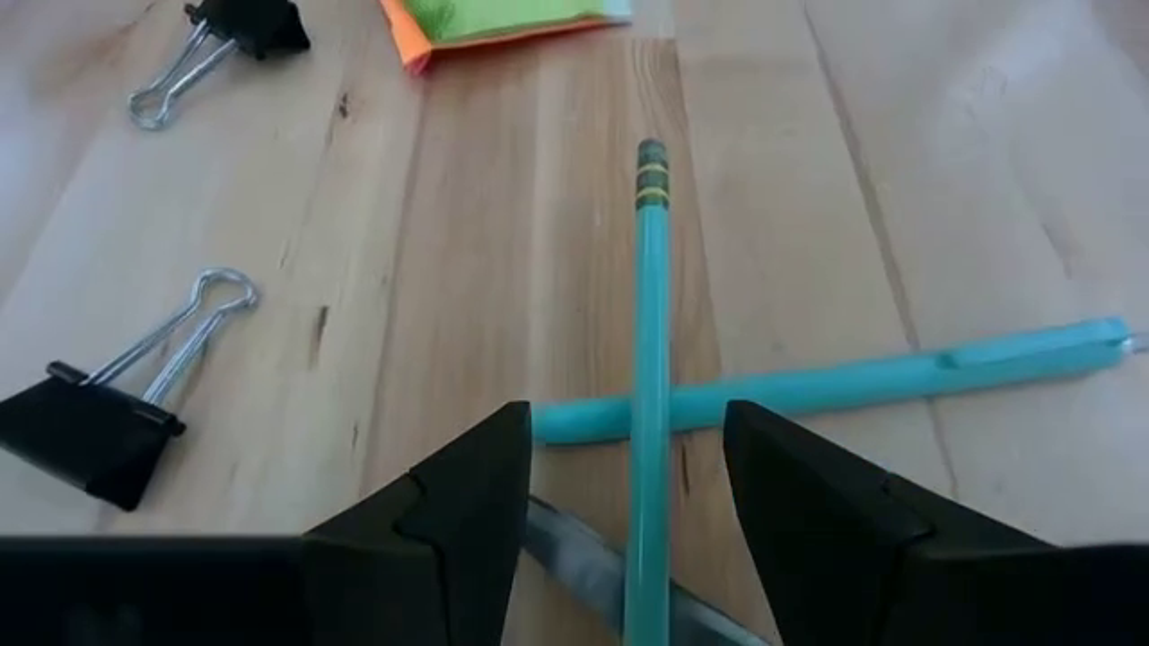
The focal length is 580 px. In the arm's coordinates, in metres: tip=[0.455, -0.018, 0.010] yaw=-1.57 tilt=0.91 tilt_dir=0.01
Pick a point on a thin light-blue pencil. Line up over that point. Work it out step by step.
Thin light-blue pencil: pixel (647, 379)
Going straight down, the gripper lands at: (629, 449)
Gap right in the image ≈ 0.005 m
Gap up in the image ≈ 0.015 m
Image right, in the arm's axes = (cos(yaw), sin(yaw)) = (cos(-1.57), sin(-1.57)) = (0.001, -1.000)
Image up, in the arm's axes = (-sin(yaw), cos(yaw)) = (1.000, 0.001)
Move = gap right × image right + gap up × image up = 0.005 × (0.001, -1.000) + 0.015 × (1.000, 0.001) = (0.015, -0.005) m
Target = tip + move = (0.455, -0.018) + (0.015, -0.005) = (0.470, -0.023) m
Distance to move = √(0.015² + (-0.005)²) = 0.016 m
Lined up before moving (within 0.02 m)? 0.016 < 0.02, so yes
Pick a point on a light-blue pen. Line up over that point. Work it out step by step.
Light-blue pen: pixel (844, 384)
Going straight down, the gripper lands at: (629, 449)
Gap right in the image ≈ 0.047 m
Gap up in the image ≈ 0.014 m
Image right, in the arm's axes = (cos(yaw), sin(yaw)) = (cos(-1.57), sin(-1.57)) = (0.001, -1.000)
Image up, in the arm's axes = (-sin(yaw), cos(yaw)) = (1.000, 0.001)
Move = gap right × image right + gap up × image up = 0.047 × (0.001, -1.000) + 0.014 × (1.000, 0.001) = (0.014, -0.047) m
Target = tip + move = (0.455, -0.018) + (0.014, -0.047) = (0.469, -0.065) m
Distance to move = √(0.014² + (-0.047)²) = 0.049 m
Lined up before moving (within 0.02 m)? 0.049 ≥ 0.02, so no
